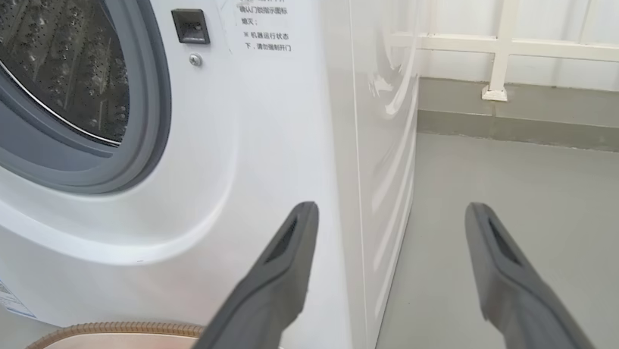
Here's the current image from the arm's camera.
**Question:** Give me the range from the camera to the point at 104,240. Roughly is fine. Spell it out.
**Answer:** Nineteen inches

**Question:** How far does the point at 367,94 lie from the point of view of this shot? Roughly is fine. Spell it out.
**Answer:** Thirteen inches

**Question:** Estimate the distance that separates the point at 104,240 and the point at 34,23. Roughly is fine. Spell it out.
**Answer:** Sixteen inches

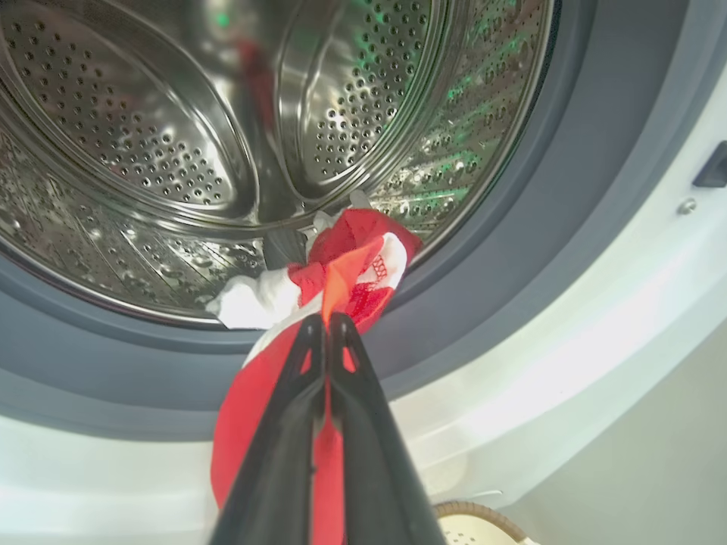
**Question:** Give me the range from the camera to the point at 488,274. Roughly is fine. Spell it out.
**Answer:** Nine inches

**Question:** How far does the point at 574,55 lie from the point of view of this shot? Roughly is fine. Spell it out.
**Answer:** Seven inches

**Question:** Estimate the distance that separates the point at 691,265 and the point at 110,249. Roughly is fine. Spell it out.
**Answer:** Twenty inches

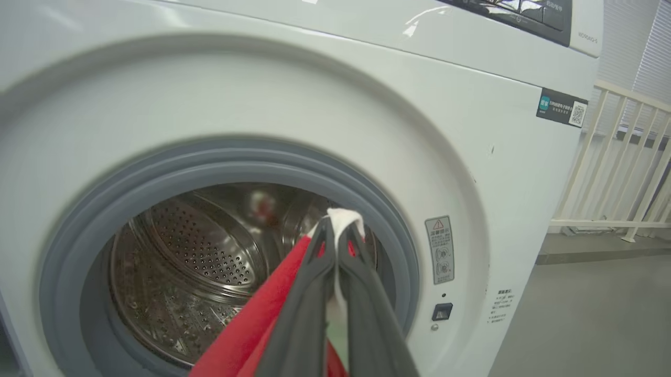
**Question:** Give me the range from the camera to the point at 558,65. Roughly is fine. Spell it out.
**Answer:** Nine inches

**Question:** How far does the point at 560,81 lie from the point of view of this shot? Roughly is fine. Spell it out.
**Answer:** Nine inches

**Question:** Estimate the distance that separates the point at 606,219 and the point at 560,81. Roughly is fine. Spell it out.
**Answer:** Eighty-seven inches

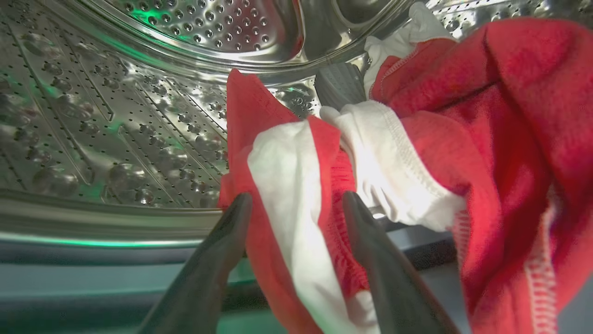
**Question:** Give me the range from the camera to the point at 174,32. Roughly is fine. Spell it out.
**Answer:** Twelve inches

**Question:** How far does the point at 195,62 lie from the point of view of this shot? Roughly is fine. Spell it out.
**Answer:** Thirteen inches

**Question:** Estimate the distance that separates the point at 346,36 and the point at 195,62. Roughly is fine. Spell it out.
**Answer:** Nine inches

